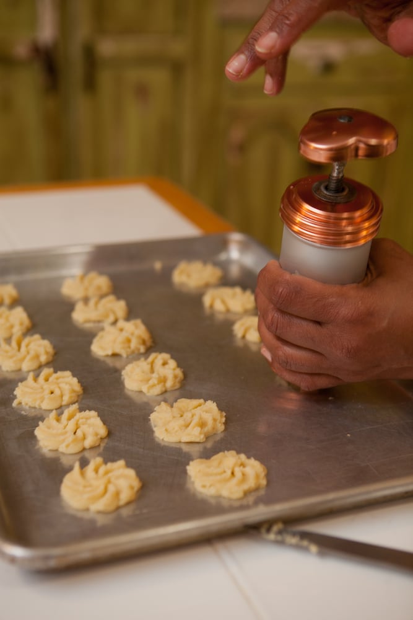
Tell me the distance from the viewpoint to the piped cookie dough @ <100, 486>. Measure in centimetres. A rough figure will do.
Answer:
61
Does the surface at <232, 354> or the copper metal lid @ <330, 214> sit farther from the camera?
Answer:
surface at <232, 354>
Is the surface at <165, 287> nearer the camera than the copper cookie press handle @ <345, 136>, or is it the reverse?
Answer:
copper cookie press handle @ <345, 136>
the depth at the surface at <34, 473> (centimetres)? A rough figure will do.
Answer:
63
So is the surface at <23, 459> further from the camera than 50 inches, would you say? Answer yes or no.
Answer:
no
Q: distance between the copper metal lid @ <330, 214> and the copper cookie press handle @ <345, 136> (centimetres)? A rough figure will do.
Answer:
5
